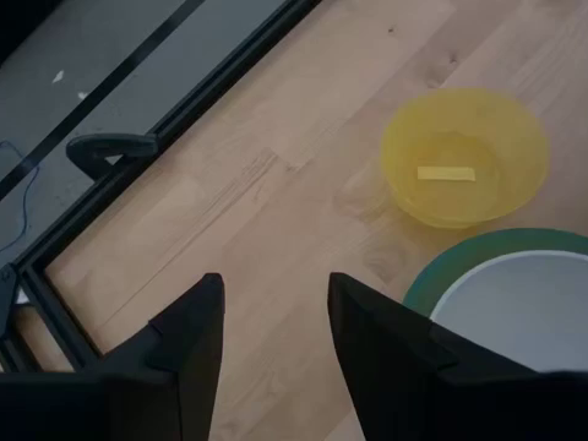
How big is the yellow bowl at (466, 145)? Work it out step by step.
Actual size ≈ 11.3 cm
Edge pixels: (464, 90), (464, 227)
Size in the image = 227 - 90 = 137 px
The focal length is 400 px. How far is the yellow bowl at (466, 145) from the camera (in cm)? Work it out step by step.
Distance = focal length * actual size / size in the image = 400 * 11.3 / 137 = 33.0 cm
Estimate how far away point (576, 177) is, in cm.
32.1
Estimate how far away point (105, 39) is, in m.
1.608
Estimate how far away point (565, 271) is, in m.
0.229
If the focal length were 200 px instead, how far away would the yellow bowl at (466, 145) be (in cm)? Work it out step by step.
Distance = focal length * actual size / size in the image = 200 * 11.3 / 137 = 16.5 cm
